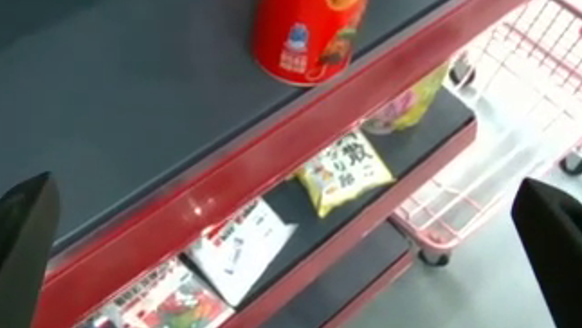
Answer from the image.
Which of these is closer to the viewer: point (24,300) or point (119,53)?
a. point (119,53) b. point (24,300)
b.
Camera-to-point (532,217) range?
a. 3 in b. 5 in
b.
Tell me how far into the scene point (74,264) sits, measured from the camera.
a. 40 in b. 11 in c. 21 in
b.
Report the depth value at point (427,256).
a. 140 in b. 88 in c. 34 in d. 55 in
d.
What depth would a depth sensor at the camera report for point (195,161)?
a. 24 in b. 7 in c. 13 in d. 44 in
c.
Estimate the camera's range to point (127,71).
a. 25 in b. 14 in
b.
how far between point (24,300) and point (427,256)
a. 11 in b. 53 in c. 19 in d. 32 in
b.
